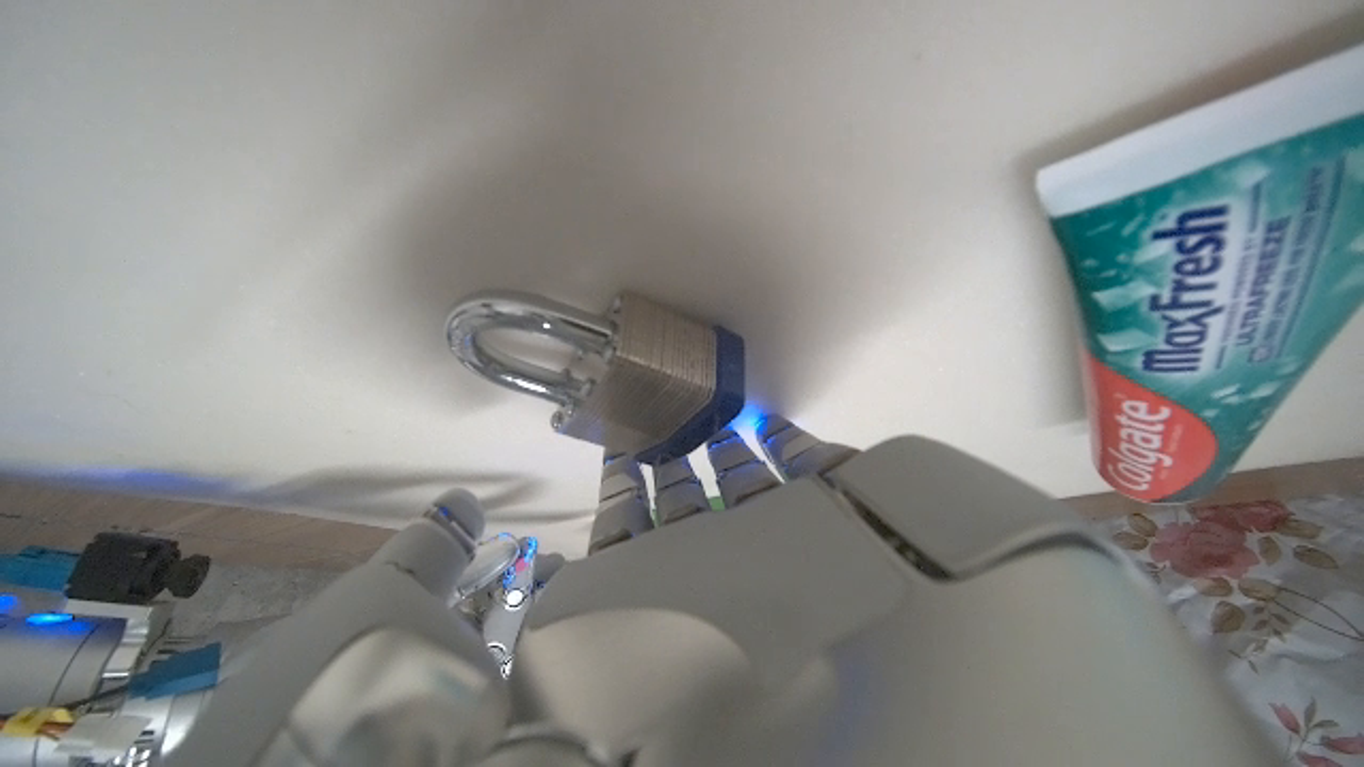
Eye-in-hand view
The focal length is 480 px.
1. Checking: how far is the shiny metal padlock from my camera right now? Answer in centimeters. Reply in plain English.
10.9 cm.
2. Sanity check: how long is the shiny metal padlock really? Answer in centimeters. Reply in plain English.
Around 7.0 cm long.
